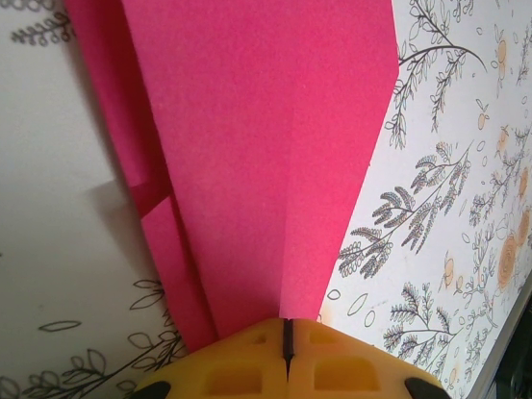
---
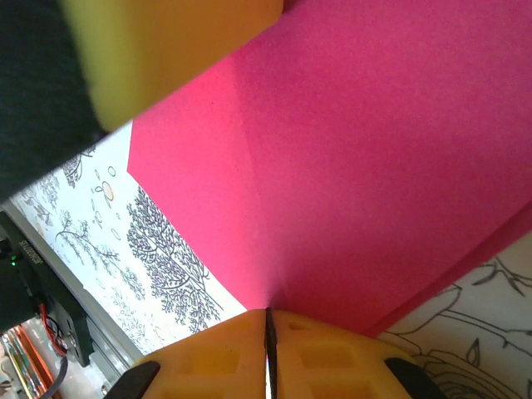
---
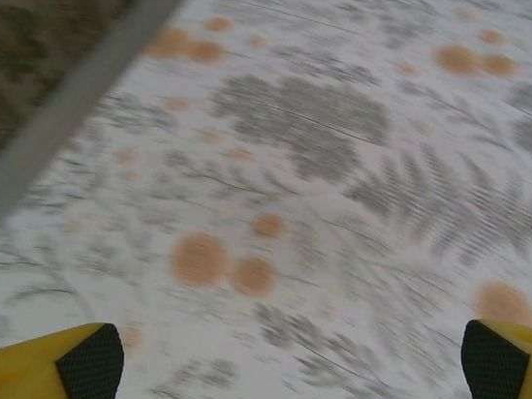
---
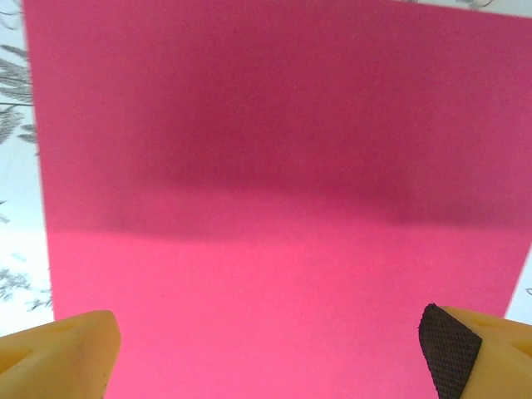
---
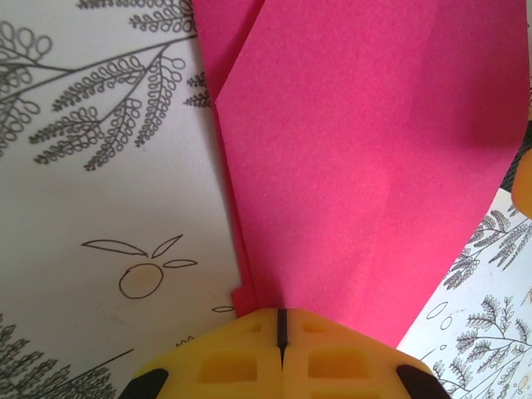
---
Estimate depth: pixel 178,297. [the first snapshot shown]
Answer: 3 inches
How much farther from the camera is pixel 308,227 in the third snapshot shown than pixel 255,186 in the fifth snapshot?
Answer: 8 inches
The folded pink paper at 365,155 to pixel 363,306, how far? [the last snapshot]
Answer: 2 inches
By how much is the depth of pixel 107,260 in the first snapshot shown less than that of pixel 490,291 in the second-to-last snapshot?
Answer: 3 inches
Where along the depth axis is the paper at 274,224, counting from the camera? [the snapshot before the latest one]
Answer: 5 inches
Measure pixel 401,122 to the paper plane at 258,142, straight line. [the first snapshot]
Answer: 3 inches
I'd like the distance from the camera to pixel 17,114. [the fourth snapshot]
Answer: 4 inches
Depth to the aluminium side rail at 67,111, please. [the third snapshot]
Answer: 13 inches
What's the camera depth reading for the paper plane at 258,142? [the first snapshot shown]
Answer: 3 inches
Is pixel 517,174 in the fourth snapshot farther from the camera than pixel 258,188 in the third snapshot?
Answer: no
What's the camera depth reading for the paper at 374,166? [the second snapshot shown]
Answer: 2 inches
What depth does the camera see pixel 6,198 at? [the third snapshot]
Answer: 12 inches
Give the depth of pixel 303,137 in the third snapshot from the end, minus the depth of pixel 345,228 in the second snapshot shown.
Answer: 10 inches
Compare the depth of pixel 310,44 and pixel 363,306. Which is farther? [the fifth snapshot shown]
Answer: pixel 363,306
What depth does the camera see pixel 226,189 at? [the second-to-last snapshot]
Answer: 5 inches
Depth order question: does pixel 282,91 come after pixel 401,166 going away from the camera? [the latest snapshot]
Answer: no
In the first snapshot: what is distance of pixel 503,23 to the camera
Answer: 7 inches
